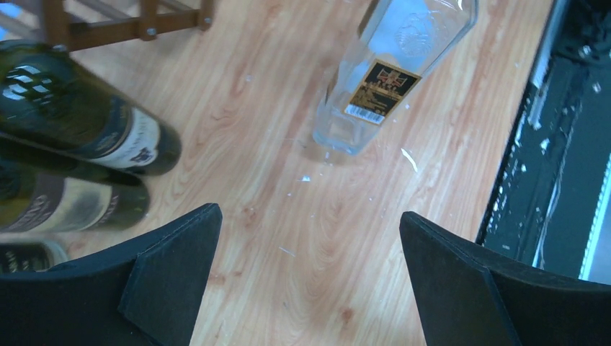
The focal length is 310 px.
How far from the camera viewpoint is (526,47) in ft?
1.396

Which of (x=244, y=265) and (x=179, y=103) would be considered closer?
(x=244, y=265)

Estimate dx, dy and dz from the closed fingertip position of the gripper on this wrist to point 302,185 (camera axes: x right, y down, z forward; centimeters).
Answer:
(-1.0, -0.6, 25.1)

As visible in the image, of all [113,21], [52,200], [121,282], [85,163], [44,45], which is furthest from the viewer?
[113,21]

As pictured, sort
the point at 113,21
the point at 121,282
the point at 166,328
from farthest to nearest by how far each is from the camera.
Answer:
the point at 113,21, the point at 166,328, the point at 121,282

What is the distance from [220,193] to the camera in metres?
0.400

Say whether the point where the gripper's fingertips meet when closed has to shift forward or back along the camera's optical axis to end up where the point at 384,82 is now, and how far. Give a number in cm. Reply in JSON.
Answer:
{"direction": "forward", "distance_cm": 11.6}

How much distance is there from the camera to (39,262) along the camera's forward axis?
0.339 meters

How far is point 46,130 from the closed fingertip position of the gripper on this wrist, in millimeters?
218

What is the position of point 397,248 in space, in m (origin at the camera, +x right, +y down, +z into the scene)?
(0.107, 0.089, 0.385)

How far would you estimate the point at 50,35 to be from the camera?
0.826 feet

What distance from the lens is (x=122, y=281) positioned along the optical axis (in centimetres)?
7.4

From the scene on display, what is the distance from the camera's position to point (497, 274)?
0.244 feet

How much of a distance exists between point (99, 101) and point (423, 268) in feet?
0.895

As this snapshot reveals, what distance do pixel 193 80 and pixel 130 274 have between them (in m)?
0.400

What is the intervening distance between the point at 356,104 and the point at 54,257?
388 mm

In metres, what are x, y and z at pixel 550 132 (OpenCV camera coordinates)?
(0.315, -0.057, 0.404)

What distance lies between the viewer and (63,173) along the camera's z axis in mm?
257

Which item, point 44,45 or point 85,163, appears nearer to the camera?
point 44,45

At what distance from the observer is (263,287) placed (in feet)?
1.247

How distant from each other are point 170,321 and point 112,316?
3.3 centimetres

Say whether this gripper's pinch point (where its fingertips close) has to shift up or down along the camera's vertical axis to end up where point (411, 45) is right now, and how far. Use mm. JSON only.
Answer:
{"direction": "up", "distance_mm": 116}

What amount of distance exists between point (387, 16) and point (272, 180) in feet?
0.796

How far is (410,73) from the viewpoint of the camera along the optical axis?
25.1 centimetres

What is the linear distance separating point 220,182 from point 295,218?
10.7cm

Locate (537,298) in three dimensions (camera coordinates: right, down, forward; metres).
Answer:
(0.043, 0.024, 0.059)

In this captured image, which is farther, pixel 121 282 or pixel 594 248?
pixel 594 248
